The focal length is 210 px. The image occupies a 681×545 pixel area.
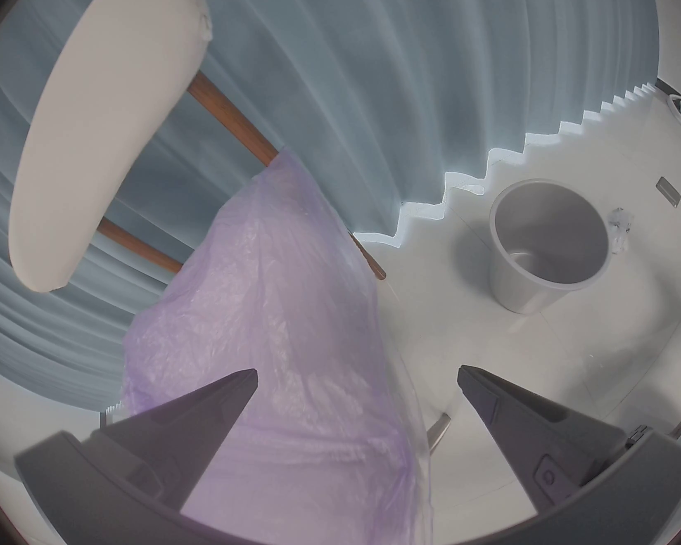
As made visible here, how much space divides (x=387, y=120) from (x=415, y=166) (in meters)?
0.155

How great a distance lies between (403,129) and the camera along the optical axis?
0.474m

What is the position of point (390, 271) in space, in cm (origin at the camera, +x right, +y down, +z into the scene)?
(15.5, -0.1, 65.7)

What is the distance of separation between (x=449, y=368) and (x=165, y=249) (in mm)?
726

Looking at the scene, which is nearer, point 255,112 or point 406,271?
point 255,112

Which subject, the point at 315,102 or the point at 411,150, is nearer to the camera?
the point at 315,102

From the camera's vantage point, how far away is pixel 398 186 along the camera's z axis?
63.4 centimetres

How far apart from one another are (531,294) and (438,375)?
0.993 ft

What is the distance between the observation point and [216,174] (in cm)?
38.8

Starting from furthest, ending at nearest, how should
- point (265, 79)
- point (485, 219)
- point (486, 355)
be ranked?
point (485, 219), point (486, 355), point (265, 79)

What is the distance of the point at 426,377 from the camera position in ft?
1.622

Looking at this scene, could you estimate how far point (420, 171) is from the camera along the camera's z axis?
0.559m

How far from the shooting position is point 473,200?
2.066 ft

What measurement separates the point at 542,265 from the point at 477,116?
0.464m

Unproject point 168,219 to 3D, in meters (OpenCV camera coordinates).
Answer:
(-0.370, -0.111, 0.378)

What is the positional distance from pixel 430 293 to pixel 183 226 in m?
0.642

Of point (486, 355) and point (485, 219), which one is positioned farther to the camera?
point (485, 219)

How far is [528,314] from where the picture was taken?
0.413 meters

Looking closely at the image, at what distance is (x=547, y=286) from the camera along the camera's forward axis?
25.3 centimetres

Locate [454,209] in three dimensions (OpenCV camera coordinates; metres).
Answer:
(0.380, -0.211, 0.639)

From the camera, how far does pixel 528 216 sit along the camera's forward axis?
39.0cm

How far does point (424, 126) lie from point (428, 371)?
2.057 ft

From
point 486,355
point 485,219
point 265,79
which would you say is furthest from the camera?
point 485,219
